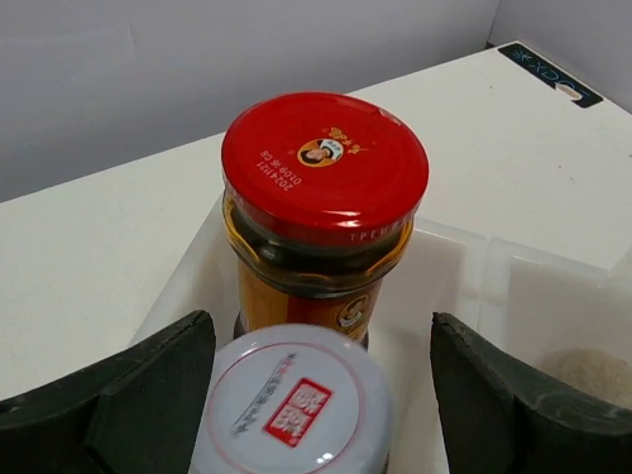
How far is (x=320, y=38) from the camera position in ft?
1.40

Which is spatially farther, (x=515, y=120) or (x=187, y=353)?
(x=515, y=120)

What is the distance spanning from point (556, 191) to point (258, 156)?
0.29m

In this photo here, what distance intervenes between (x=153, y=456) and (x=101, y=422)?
0.084 feet

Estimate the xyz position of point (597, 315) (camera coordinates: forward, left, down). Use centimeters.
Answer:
(20.2, -11.9, 3.3)

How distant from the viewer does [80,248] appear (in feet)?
0.97

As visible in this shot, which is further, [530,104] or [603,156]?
[530,104]

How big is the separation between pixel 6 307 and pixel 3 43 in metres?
0.15

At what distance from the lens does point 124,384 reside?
89 millimetres

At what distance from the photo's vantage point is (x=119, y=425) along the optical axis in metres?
0.09

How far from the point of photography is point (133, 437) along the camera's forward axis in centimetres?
9.2

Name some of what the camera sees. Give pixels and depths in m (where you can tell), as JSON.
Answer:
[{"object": "white rack", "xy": [450, 262], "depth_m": 0.215}, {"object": "small white-lidded jar", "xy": [290, 427]}, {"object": "red-lidded brown jar", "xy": [324, 167], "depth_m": 0.146}]

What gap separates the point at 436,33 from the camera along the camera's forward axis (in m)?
0.50

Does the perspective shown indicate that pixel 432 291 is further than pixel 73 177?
No

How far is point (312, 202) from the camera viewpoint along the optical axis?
5.36 inches

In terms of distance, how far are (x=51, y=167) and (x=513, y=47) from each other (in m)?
0.44

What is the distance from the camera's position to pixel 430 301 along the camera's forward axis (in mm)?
227

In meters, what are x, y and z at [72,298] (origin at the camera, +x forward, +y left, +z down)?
(0.271, 0.131, 0.034)
